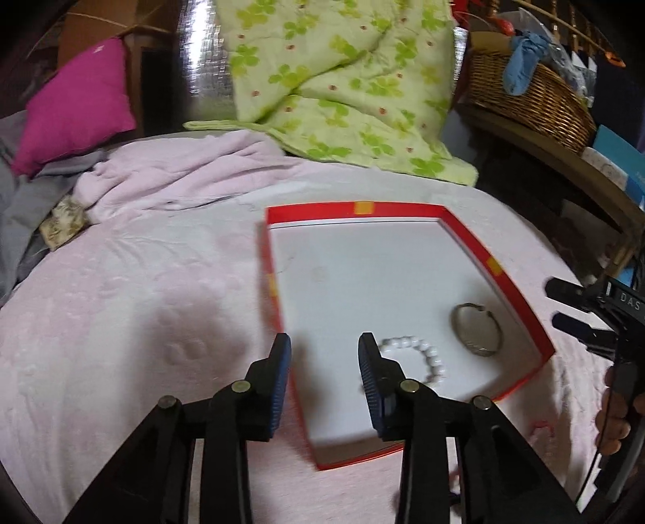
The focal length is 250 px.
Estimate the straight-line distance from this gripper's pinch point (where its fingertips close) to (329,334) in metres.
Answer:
0.067

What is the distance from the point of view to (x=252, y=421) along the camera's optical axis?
66 millimetres

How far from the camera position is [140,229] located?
11.57 inches

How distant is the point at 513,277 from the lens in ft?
0.961

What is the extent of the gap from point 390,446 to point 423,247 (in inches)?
9.28

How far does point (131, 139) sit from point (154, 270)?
581mm

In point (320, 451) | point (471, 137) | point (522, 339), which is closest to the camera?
point (320, 451)

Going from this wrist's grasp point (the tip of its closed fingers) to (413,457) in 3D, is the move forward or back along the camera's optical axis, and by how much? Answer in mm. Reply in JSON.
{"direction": "back", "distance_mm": 83}

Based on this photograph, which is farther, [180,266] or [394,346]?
[180,266]

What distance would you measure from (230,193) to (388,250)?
279 millimetres

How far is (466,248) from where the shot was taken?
0.305m

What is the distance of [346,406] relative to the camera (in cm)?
15.6

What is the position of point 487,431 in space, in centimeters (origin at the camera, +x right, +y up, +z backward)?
(5.0, -4.7, -5.1)

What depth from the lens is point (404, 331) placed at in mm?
204

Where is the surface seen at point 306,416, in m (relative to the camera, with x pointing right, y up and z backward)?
(-0.011, -0.095, -0.148)

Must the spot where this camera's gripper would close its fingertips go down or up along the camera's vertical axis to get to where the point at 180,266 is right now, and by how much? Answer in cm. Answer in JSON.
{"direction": "up", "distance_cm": 4.6}

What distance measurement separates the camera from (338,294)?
22.8 centimetres

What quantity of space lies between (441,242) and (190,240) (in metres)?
0.328

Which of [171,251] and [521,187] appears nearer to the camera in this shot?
[171,251]

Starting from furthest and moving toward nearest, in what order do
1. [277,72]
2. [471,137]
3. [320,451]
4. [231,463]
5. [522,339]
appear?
[471,137], [277,72], [522,339], [320,451], [231,463]

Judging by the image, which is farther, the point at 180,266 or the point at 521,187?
the point at 521,187

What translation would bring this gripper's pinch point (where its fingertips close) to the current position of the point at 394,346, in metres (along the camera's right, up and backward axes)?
(0.059, -0.023, -0.061)

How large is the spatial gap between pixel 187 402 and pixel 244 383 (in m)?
0.112

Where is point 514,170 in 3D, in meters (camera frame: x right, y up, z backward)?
(0.831, 0.457, -0.752)

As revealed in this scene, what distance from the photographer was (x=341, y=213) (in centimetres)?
31.0

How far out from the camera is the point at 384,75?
1.934 ft

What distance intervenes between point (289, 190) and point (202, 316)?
28.5 cm
